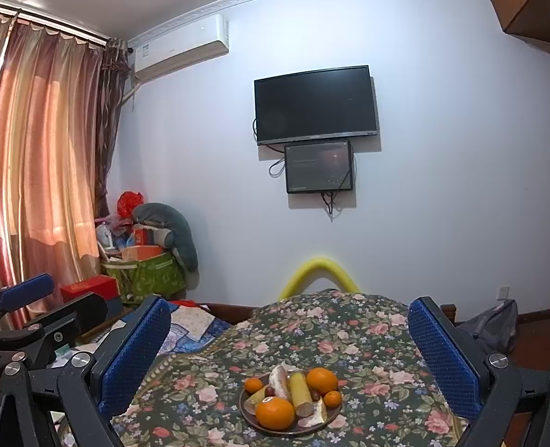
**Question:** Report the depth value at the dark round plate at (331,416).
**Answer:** About 41.3 cm.

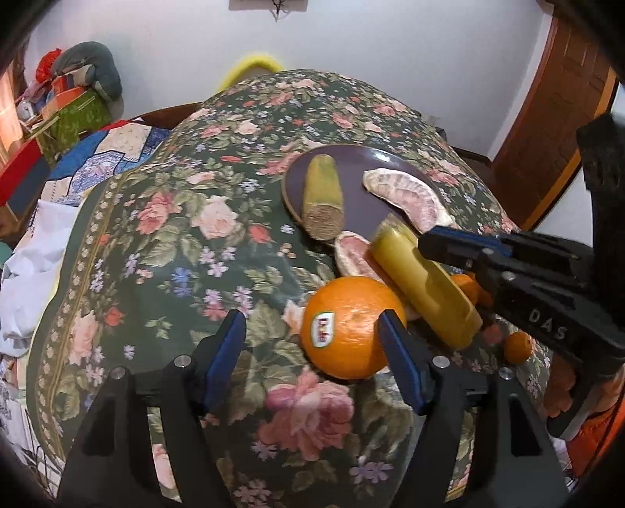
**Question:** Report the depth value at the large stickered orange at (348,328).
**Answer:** About 12.6 cm.

